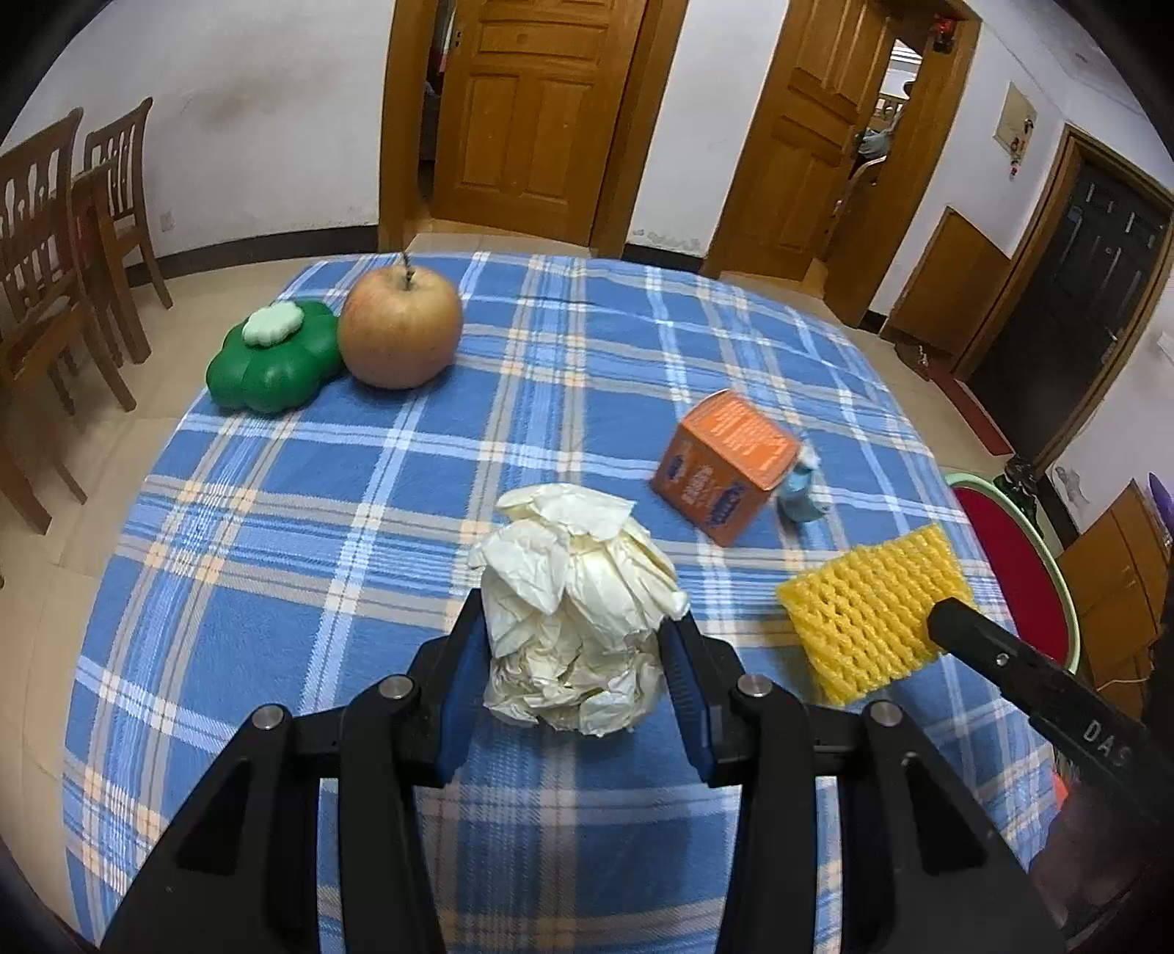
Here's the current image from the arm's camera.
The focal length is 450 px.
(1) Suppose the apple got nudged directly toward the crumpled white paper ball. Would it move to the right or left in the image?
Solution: right
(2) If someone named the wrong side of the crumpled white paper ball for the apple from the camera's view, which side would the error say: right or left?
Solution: right
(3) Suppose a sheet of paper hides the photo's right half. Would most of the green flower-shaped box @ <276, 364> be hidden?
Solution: no
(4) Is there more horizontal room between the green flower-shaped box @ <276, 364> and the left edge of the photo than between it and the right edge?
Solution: no
